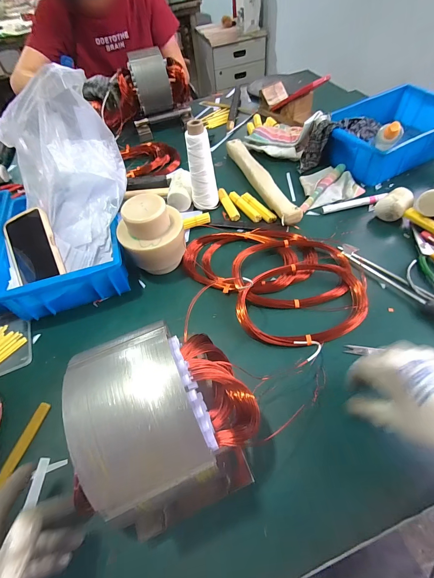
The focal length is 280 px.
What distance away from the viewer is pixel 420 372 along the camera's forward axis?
0.270 meters

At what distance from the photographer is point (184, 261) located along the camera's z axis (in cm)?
52.3

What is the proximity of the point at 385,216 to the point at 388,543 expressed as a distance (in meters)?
0.542

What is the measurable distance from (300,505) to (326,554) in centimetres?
4.5

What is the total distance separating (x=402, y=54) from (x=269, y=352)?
5.377 ft

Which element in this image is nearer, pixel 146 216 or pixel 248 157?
pixel 146 216

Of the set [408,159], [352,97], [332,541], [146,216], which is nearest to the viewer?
[332,541]

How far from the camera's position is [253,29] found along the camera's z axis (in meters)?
1.987

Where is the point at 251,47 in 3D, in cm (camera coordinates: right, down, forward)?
(25.9, -180.6, 206.0)

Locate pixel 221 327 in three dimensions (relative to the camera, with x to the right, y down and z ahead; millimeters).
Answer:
(7, 63, 443)

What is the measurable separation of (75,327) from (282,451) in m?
0.373

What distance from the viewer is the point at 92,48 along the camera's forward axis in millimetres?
937

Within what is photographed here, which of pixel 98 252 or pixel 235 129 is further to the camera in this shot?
pixel 235 129

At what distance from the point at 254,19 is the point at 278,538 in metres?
2.746

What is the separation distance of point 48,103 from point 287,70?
2.271m

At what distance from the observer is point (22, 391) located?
0.409m

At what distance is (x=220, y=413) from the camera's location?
31.0 cm

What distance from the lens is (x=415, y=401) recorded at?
0.830 ft

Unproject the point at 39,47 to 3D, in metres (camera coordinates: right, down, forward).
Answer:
(-0.590, -0.803, 0.915)

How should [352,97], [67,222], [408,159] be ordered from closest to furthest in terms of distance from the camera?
1. [67,222]
2. [408,159]
3. [352,97]

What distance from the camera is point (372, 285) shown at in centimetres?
47.0

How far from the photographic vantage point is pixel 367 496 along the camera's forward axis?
0.314 metres

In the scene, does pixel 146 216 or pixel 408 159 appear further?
pixel 408 159
